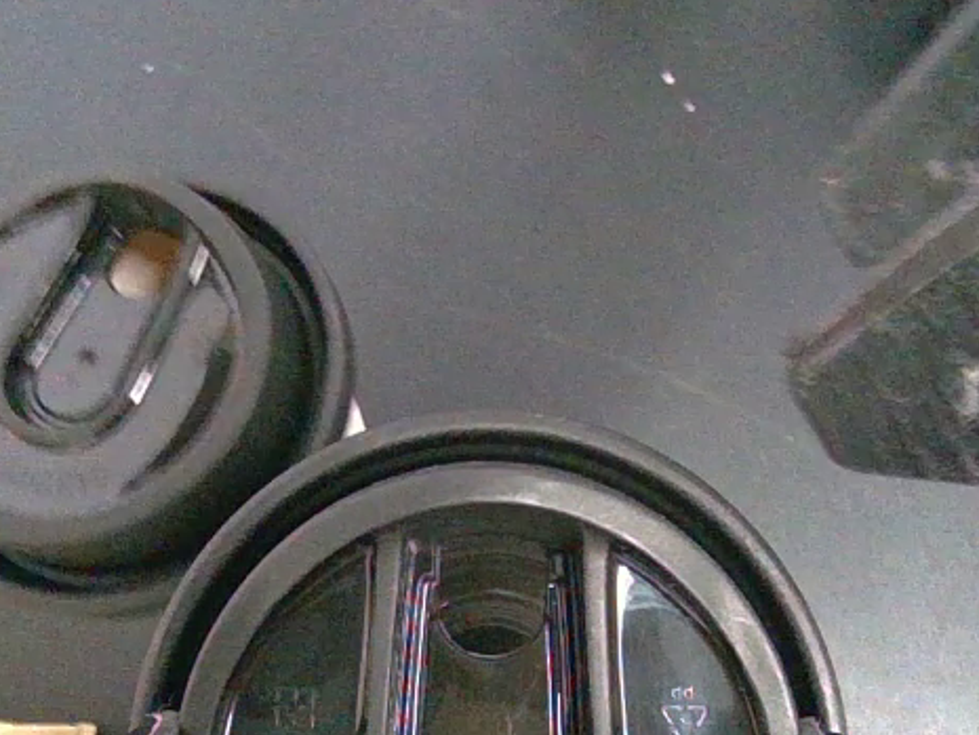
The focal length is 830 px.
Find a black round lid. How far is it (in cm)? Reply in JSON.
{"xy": [504, 670], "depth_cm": 9.6}
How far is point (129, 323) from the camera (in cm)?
14.6
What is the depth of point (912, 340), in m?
0.073
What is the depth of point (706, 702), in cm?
9.2
